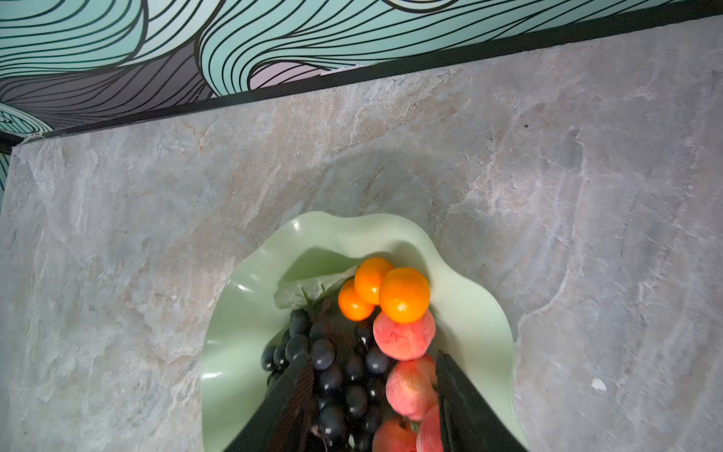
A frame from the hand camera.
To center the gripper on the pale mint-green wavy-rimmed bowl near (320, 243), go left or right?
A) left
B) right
A)
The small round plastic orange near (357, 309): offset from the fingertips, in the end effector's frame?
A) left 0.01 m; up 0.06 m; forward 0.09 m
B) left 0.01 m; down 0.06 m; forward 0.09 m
B)
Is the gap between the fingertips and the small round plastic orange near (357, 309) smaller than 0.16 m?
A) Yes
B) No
A)
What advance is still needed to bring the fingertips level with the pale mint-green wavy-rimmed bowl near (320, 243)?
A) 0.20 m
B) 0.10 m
B)
